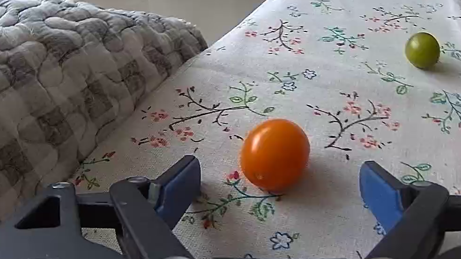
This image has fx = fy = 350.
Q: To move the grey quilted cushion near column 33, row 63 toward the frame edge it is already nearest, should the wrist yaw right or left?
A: right
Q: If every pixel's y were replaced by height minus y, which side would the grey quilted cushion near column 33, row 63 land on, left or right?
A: left
